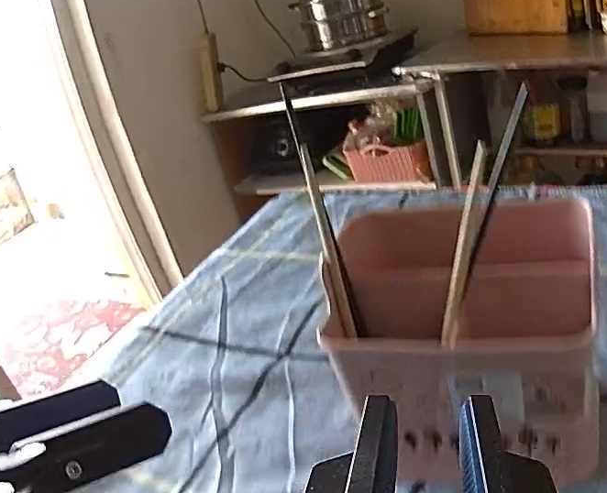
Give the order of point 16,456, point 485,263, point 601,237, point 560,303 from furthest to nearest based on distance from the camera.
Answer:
1. point 601,237
2. point 485,263
3. point 560,303
4. point 16,456

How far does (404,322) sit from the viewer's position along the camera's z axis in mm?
320

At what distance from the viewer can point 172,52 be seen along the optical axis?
61.88 inches

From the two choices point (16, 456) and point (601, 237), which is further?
point (601, 237)

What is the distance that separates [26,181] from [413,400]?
411.8 cm

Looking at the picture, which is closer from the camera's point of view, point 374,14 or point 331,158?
point 374,14

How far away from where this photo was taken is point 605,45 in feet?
3.824

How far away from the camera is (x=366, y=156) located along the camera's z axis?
1.479m

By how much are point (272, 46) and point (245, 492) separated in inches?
68.51

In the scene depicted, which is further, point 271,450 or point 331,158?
point 331,158

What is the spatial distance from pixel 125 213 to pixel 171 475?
132.1cm

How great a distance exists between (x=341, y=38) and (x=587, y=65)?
68.1cm

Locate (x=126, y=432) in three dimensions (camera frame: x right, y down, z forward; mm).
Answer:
(-59, 57, 167)

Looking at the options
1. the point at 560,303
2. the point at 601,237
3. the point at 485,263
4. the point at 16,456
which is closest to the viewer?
the point at 16,456

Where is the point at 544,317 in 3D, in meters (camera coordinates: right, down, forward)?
(0.128, 0.038, 0.281)

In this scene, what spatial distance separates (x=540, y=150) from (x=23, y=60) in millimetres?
2658

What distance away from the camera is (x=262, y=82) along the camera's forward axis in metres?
1.786

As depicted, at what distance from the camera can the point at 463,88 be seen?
140.9 centimetres

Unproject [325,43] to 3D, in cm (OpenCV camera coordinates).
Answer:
(4.6, -56.9, 152.2)

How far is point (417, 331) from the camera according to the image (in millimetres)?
319

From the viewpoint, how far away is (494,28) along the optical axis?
4.904 ft

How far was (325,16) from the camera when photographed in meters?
1.479

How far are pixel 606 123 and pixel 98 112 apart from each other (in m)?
1.420
